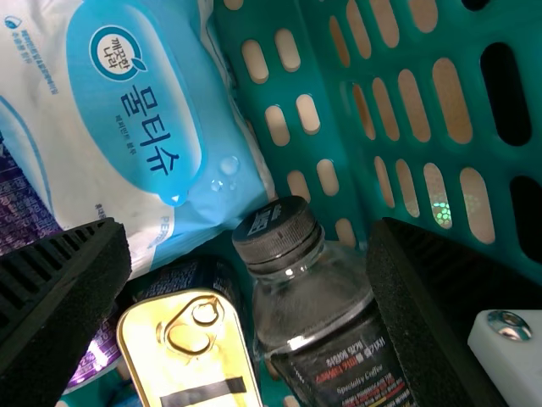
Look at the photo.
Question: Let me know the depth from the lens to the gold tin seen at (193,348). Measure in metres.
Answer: ~0.158 meters

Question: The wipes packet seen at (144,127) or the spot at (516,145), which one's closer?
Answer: the spot at (516,145)

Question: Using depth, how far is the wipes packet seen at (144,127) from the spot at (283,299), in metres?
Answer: ~0.096 meters

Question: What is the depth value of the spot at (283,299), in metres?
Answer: ~0.148 meters

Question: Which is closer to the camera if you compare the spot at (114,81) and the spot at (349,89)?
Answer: the spot at (114,81)

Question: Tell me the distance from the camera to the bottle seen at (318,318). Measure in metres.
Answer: ~0.141 meters

